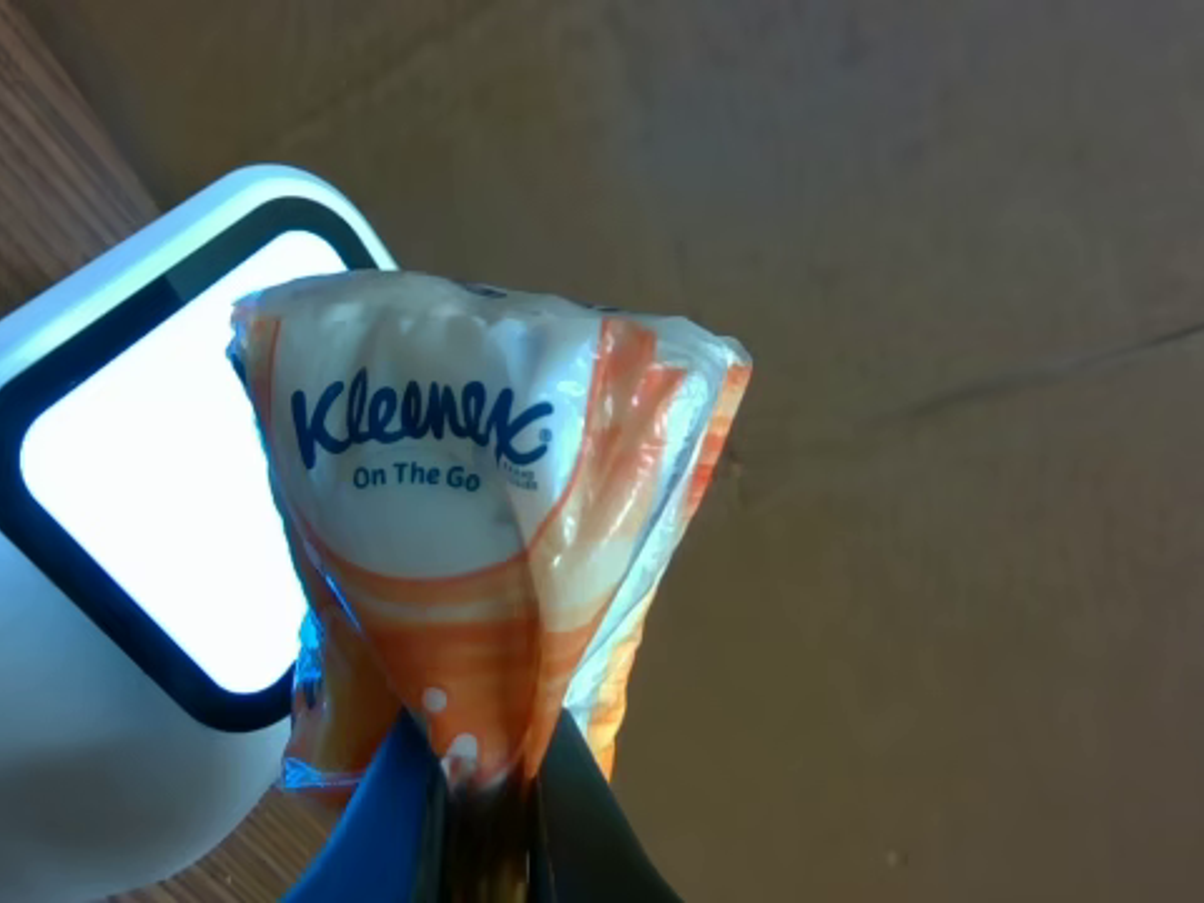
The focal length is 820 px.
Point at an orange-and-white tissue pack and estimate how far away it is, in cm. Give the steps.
Pixel: (492, 422)
Opposite edges: (489, 290), (497, 784)
Apparent span = √((497 − 489)² + (784 − 290)²) = 494 px
Real span ≈ 4.8 cm
Distance = focal length × real span / apparent span = 820 × 4.8 / 494 = 8.0 cm
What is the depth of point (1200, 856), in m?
0.278
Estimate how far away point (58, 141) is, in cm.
21.9
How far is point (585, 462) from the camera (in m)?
0.075
